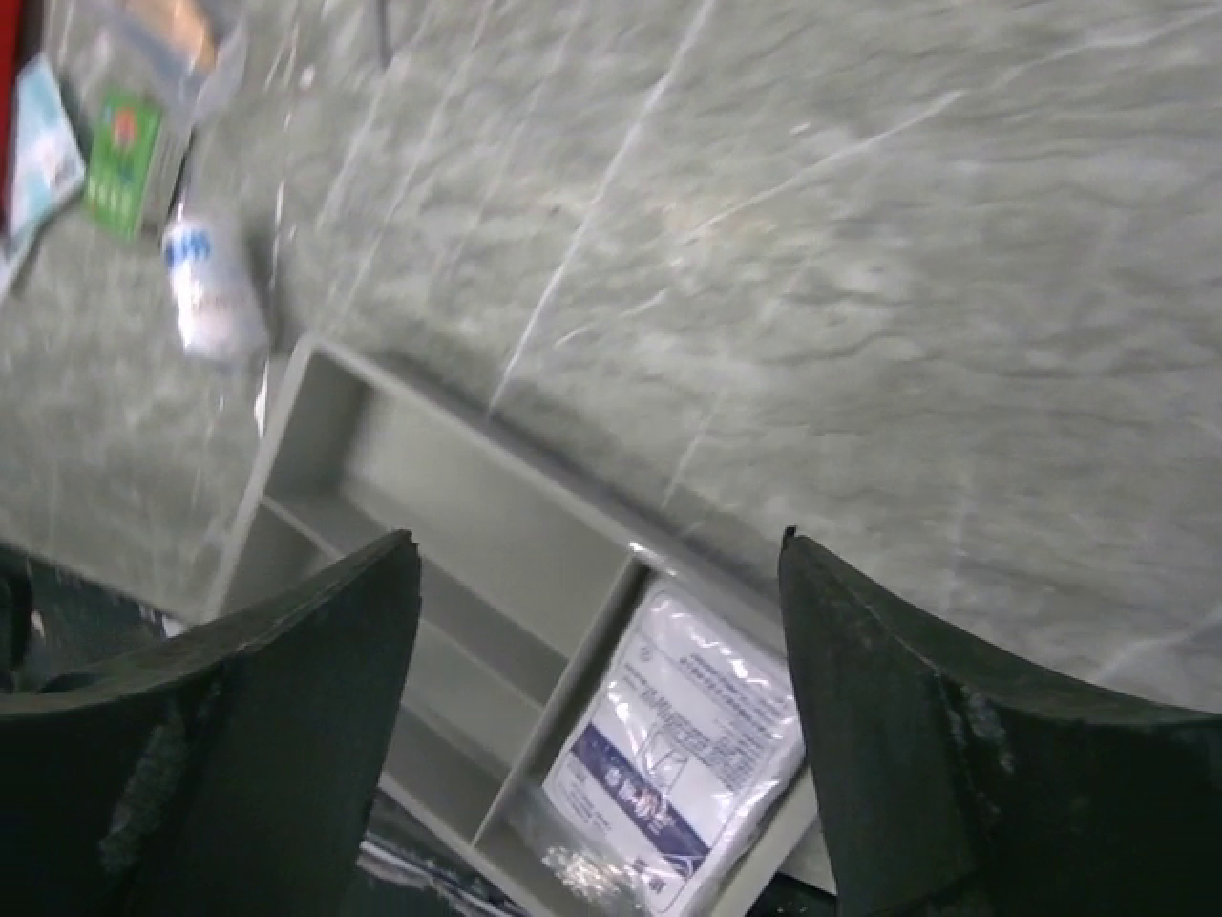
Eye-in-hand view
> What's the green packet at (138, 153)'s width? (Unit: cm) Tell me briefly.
Side to side, the width of the green packet at (138, 153) is about 3.9 cm.
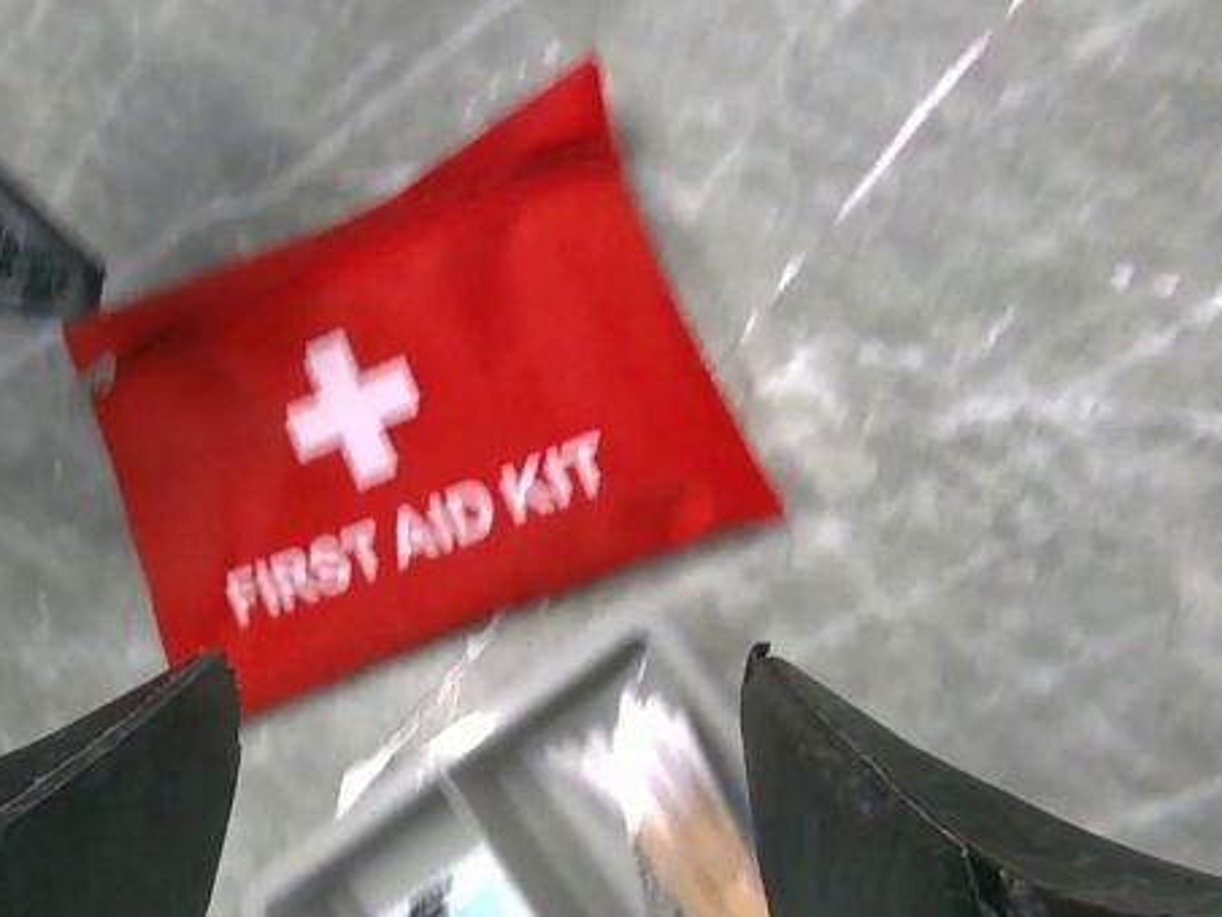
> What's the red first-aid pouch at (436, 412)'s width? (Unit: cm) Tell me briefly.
Side to side, the width of the red first-aid pouch at (436, 412) is about 11.2 cm.
